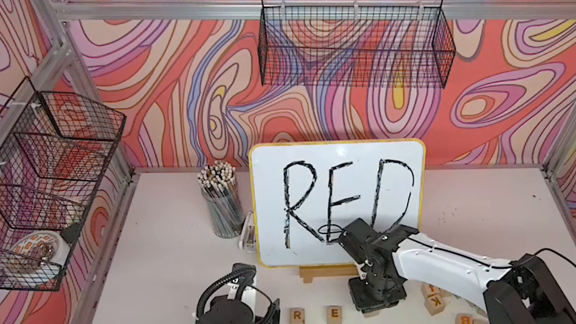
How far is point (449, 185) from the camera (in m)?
1.25
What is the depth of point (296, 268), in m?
0.97
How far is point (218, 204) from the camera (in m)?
0.99
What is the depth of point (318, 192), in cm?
90.0
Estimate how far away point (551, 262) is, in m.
0.55
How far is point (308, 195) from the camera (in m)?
0.90
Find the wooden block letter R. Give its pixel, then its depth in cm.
(297, 318), 91.8 cm
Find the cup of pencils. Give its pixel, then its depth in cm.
(218, 182), 94.7 cm
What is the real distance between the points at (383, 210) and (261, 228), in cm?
25.6
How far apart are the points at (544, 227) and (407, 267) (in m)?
0.61
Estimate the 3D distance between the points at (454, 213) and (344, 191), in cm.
37.3
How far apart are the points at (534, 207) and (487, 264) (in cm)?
67.0
